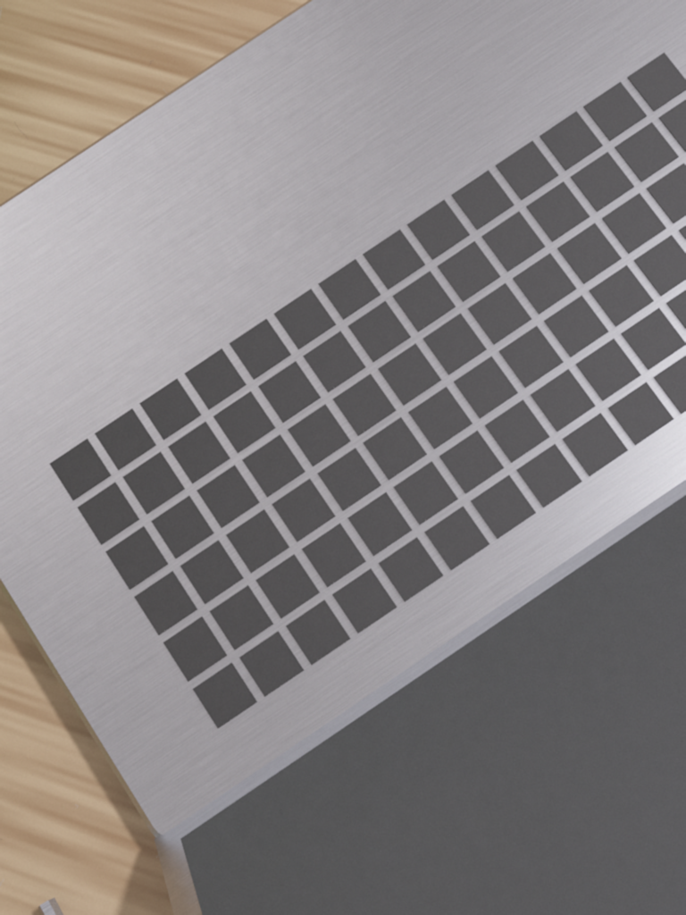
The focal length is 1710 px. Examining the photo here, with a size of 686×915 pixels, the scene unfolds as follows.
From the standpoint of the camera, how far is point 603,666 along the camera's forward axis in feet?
1.68

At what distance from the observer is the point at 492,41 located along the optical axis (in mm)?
619

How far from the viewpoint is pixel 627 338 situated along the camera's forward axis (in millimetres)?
590

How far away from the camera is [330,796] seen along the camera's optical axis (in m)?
0.53

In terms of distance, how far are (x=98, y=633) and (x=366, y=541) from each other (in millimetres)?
98

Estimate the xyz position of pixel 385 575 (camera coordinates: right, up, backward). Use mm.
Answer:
(14, -40, -582)

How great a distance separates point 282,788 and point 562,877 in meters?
0.14

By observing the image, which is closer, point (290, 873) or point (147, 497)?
point (290, 873)

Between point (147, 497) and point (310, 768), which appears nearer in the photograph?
point (310, 768)

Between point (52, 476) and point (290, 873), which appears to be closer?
point (290, 873)

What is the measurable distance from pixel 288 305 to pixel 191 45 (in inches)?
4.53

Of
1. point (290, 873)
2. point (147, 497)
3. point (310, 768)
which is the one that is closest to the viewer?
point (290, 873)

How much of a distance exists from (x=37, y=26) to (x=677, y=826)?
1.289ft

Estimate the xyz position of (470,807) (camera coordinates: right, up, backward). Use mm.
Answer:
(36, -100, -489)

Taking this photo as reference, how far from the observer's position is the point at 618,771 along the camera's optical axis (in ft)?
1.53

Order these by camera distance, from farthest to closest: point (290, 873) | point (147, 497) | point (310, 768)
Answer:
1. point (147, 497)
2. point (310, 768)
3. point (290, 873)

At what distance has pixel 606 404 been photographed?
0.59 m

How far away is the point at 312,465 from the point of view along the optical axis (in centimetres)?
59.1

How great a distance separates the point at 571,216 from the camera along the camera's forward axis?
1.971 ft

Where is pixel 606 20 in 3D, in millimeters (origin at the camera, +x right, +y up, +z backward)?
(95, 157, -616)

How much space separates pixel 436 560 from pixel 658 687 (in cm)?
11.4

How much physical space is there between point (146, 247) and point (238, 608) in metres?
0.14

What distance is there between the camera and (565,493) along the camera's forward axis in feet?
1.91
